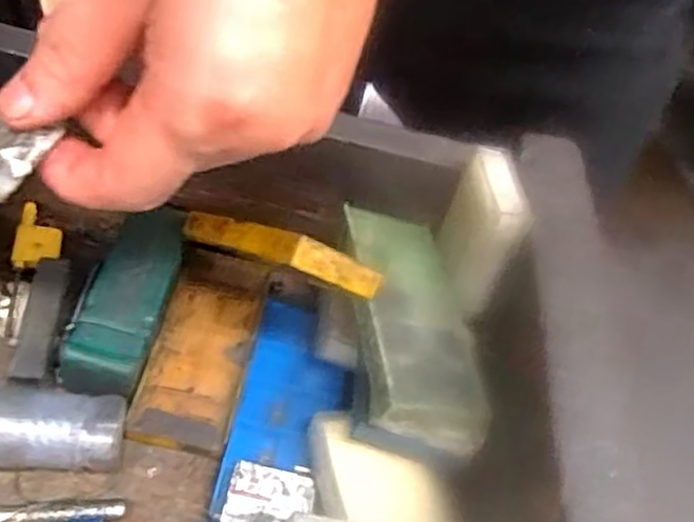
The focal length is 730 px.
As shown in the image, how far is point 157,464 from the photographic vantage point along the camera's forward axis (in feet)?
0.882

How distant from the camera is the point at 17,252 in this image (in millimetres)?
307

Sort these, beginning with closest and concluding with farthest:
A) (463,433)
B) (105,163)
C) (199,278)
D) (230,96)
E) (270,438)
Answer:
(230,96) < (105,163) < (463,433) < (270,438) < (199,278)

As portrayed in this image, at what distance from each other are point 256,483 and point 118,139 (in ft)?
0.430

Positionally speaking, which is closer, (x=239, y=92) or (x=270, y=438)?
(x=239, y=92)

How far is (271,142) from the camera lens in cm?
21.4

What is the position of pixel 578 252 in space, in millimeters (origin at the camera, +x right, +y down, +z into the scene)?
(78, -3, 246)

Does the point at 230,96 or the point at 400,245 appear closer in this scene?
the point at 230,96

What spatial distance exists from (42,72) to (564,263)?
175 millimetres

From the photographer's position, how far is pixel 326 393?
297 millimetres

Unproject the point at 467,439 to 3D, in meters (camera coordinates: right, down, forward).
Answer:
(0.042, 0.062, 0.252)

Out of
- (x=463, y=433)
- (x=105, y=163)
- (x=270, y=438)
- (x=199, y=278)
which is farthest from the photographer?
(x=199, y=278)

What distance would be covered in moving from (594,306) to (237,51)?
0.133m

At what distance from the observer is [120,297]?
28.2cm

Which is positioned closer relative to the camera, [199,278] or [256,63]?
[256,63]

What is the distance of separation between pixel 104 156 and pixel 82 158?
0.014 metres

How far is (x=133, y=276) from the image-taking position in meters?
0.288

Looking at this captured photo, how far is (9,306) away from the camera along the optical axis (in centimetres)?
29.8

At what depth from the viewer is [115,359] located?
10.65 inches

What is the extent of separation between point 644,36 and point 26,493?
395mm

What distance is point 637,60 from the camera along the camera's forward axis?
429 millimetres

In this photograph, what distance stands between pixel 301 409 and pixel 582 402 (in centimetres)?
12.1

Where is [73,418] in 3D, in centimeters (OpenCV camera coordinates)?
(-9.4, 5.4, 25.0)
